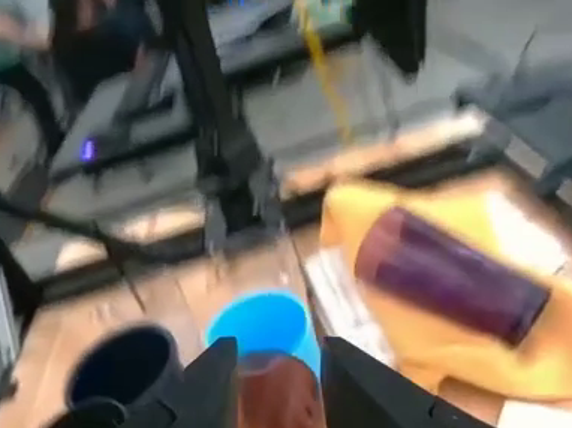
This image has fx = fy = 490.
How much do the fingers need to go left or right to get in line with the purple tumbler near (415, 262)? Round it. Around 6 inches right.
Looking at this frame, how far are the fingertips from the light-blue mug near (265, 319)? Round it. approx 12 inches
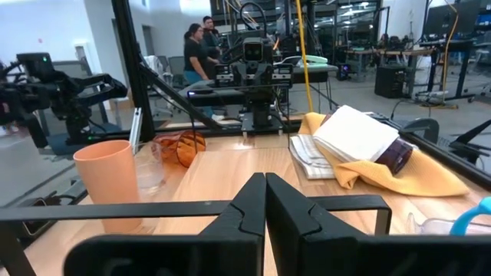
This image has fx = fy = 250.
How much do the fingers need to go left or right to get in line with the orange cup near (104, 162)? Round it. Around 8 inches left.
